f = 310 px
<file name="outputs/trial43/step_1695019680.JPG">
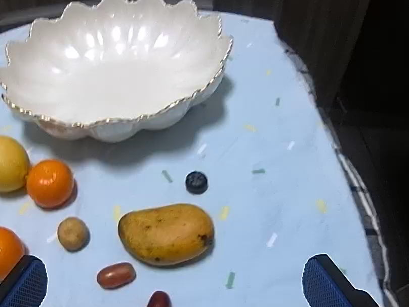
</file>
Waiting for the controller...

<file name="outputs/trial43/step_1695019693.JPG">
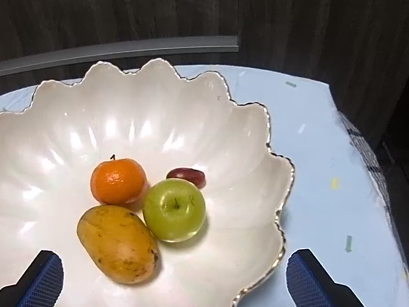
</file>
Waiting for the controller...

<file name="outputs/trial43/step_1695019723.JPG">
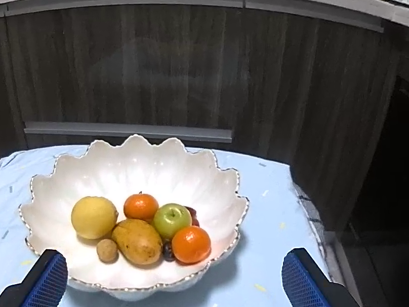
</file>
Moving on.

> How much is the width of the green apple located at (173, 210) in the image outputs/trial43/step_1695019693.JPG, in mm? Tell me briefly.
48 mm, roughly.
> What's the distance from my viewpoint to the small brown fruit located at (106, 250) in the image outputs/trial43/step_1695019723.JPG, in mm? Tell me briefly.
Depth: 356 mm.
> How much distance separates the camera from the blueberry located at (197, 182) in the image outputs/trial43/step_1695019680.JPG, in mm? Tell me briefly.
284 mm or so.
